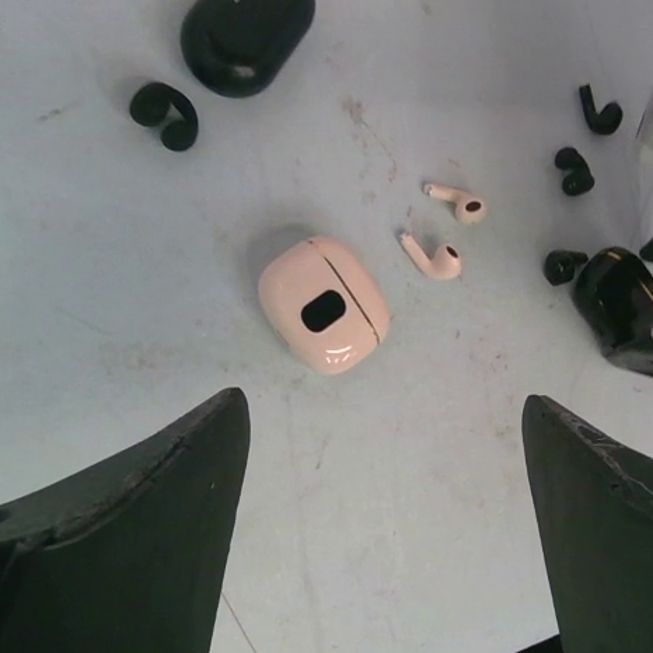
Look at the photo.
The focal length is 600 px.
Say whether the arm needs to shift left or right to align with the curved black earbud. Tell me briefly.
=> From what I can see, left.
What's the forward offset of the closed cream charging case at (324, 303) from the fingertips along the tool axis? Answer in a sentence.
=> I'd say 3.1 inches.
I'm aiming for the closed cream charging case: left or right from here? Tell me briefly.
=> Hmm, left.
